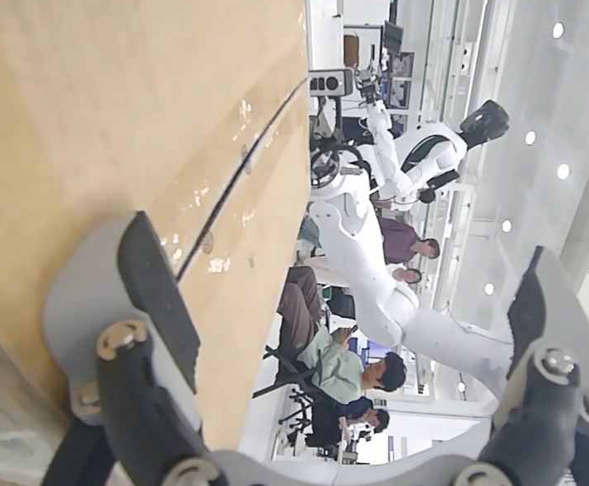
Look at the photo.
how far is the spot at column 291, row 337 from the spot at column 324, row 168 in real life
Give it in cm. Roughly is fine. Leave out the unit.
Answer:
207
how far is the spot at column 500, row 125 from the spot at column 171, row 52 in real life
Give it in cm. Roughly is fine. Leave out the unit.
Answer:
205
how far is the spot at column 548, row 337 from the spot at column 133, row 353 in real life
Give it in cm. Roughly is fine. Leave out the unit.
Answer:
9
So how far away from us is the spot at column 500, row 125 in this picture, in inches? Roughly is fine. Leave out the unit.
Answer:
71
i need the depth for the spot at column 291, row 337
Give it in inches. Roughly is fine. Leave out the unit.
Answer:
96
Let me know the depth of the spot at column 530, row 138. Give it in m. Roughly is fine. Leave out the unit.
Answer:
5.92
